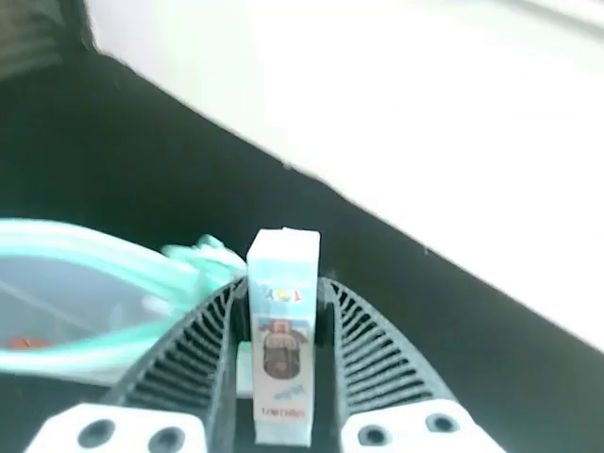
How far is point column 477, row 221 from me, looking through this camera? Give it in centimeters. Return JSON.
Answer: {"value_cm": 42.6}
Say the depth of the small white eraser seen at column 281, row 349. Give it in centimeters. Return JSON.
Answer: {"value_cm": 12.7}
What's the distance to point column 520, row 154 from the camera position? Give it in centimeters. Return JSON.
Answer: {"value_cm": 36.7}
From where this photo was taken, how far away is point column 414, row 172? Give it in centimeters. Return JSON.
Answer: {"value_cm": 44.2}
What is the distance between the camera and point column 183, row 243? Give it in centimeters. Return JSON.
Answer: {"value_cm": 40.4}
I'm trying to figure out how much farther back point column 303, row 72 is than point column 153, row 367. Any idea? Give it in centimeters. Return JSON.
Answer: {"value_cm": 38.3}
